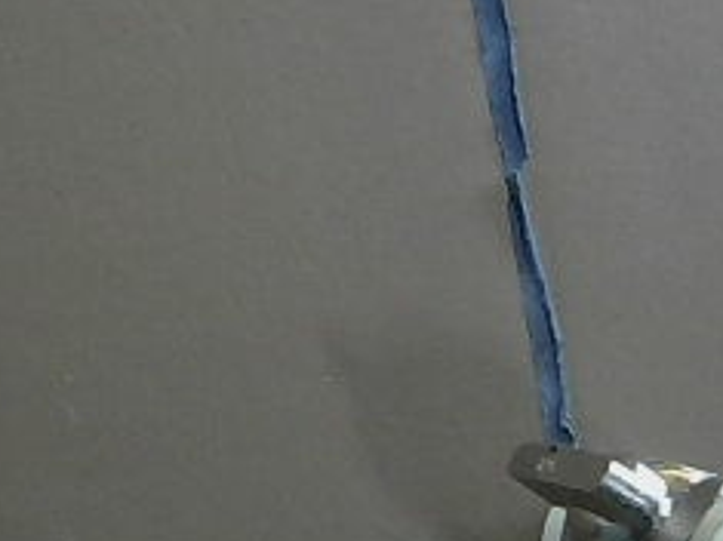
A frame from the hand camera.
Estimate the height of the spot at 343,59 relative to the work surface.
Approx. 0.000 m

